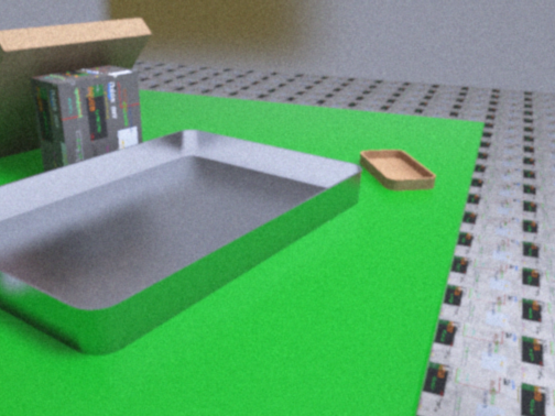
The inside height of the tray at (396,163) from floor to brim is 1.0 centimetres.
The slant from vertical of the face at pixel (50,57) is 43 deg.
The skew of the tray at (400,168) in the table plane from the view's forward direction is 12 deg.
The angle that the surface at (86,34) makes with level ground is 43 deg.
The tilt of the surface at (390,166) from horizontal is 1 deg.
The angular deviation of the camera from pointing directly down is 68 deg.
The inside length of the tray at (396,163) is 10.0 centimetres.
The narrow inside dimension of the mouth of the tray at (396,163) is 4.9 centimetres.
